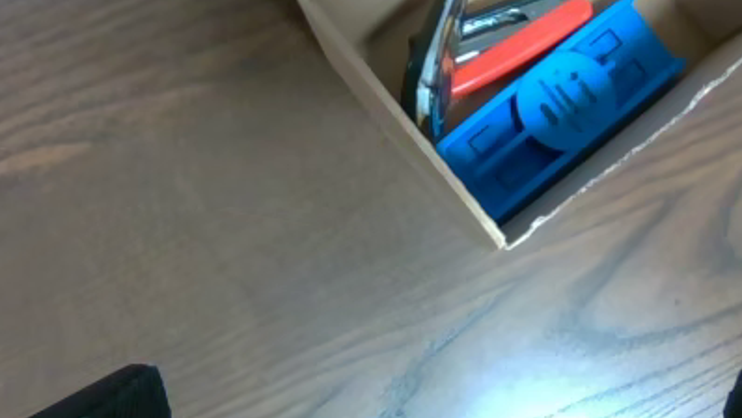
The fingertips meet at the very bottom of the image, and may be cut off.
The arm's lateral step to align the jaws with the blue block at pixel (565, 101) is 2.6 in right.
The scene depth at the blue block at pixel (565, 101) is 12.7 in.
